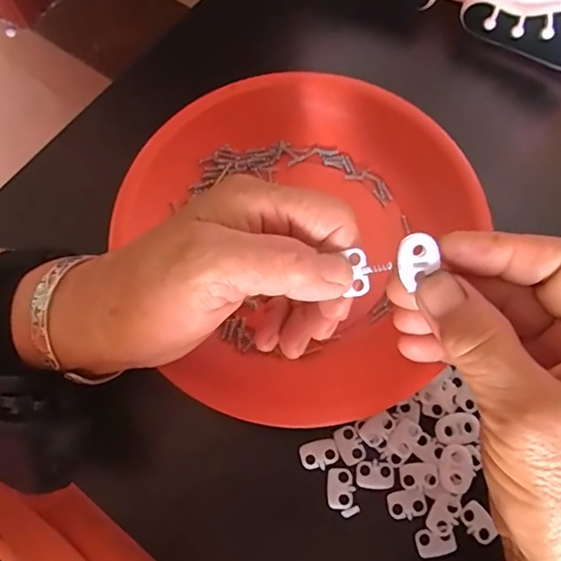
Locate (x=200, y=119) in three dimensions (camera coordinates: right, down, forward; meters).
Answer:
(-0.046, -0.093, 0.298)

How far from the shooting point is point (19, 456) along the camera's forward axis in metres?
0.193

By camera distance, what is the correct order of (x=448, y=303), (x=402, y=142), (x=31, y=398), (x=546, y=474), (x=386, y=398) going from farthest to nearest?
(x=402, y=142) → (x=386, y=398) → (x=31, y=398) → (x=448, y=303) → (x=546, y=474)

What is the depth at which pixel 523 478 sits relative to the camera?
6.26 inches

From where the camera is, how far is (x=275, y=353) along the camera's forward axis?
278 millimetres

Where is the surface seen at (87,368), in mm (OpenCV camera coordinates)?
(-81, 37, 215)

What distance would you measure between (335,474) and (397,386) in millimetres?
56

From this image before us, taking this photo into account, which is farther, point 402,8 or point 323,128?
point 402,8

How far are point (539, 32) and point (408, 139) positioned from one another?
104 mm

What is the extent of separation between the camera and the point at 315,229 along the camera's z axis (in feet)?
0.654

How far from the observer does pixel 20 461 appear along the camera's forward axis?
0.194 metres

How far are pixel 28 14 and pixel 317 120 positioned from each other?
140.4cm

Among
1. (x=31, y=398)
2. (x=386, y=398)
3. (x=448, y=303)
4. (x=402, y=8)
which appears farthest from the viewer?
(x=402, y=8)

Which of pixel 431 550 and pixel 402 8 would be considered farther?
pixel 402 8

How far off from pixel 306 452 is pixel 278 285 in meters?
0.116

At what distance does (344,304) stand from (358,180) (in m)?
0.124

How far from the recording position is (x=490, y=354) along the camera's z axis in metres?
0.167

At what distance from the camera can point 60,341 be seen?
0.198m

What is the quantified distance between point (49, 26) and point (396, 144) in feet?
4.656

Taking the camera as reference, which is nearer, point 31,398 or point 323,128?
point 31,398

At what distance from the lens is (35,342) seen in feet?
0.658

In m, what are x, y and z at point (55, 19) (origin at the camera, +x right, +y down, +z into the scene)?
(-0.600, -0.696, 1.374)

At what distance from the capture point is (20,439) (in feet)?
0.634
